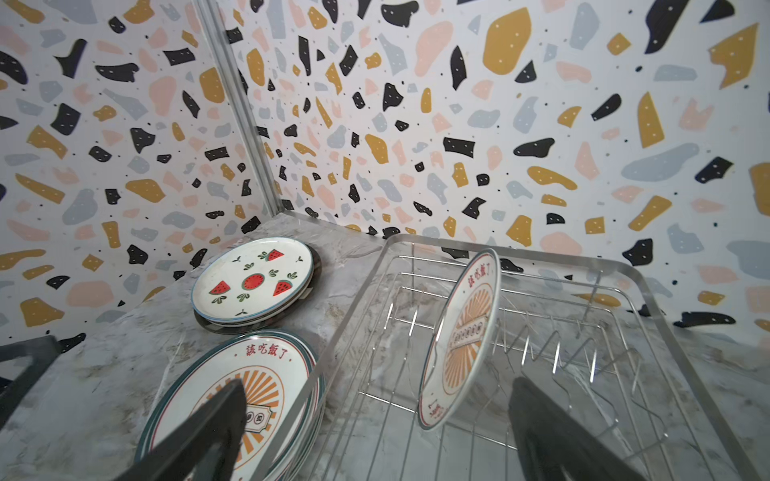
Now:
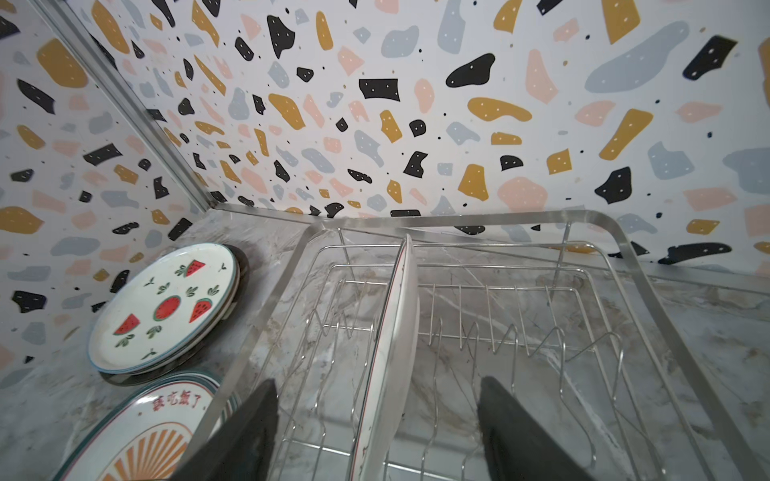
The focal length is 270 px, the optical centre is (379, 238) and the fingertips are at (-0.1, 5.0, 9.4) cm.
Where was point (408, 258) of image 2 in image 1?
[492, 260]
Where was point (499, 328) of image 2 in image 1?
[534, 346]
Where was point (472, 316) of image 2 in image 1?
[512, 335]
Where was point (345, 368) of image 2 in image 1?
[401, 355]
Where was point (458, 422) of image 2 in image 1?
[498, 411]
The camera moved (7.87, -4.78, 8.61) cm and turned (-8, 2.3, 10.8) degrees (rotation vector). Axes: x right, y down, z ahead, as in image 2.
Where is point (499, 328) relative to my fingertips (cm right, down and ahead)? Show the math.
In image 1: (534, 346)
Lens distortion: small
Without the rotation = (534, 346) rotated by (8, -2.3, -10.8) degrees = (528, 275)
Disparity in y = 275 − 328 = -53 px
Pixels from centre = 275 − 238 = 37 px
Depth = (focal length × move down − pixels from centre × move ahead) / disparity = (270 × (-4.78) − 37 × 8.61) / (-53) = (-1290.6 − 318.57) / (-53) = -1609.17 / (-53) = 30.4 cm
Right of the camera ≈ 13.5 cm
Down from the camera ≈ 9.5 cm
From the fingertips = (right, down, depth) − fingertips = (13.5, 9.5, 30.4) − (-0.1, 5.0, 9.4) = (13.6, 4.5, 21.0) cm
Would the fingertips close on that exact spot? no
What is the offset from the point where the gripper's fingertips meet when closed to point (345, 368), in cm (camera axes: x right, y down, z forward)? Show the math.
In image 1: (401, 355)
Lens distortion: small
Without the rotation = (401, 355) rotated by (8, -2.3, -10.8) degrees = (406, 308)
Disparity in x = 406 − 345 = 61 px
Pixels from centre = 406 − 379 = 27 px
Depth = (focal length × move right − pixels from centre × move ahead) / disparity = (270 × 7.87 − 27 × 8.61) / 61 = (2124.9 − 232.47) / 61 = 1892.43 / 61 = 31.0 cm
Right of the camera ≈ -3.9 cm
Down from the camera ≈ 14.0 cm
From the fingertips = (right, down, depth) − fingertips = (-3.9, 14.0, 31.0) − (-0.1, 5.0, 9.4) = (-3.8, 9.0, 21.6) cm
Would the fingertips close on that exact spot? no
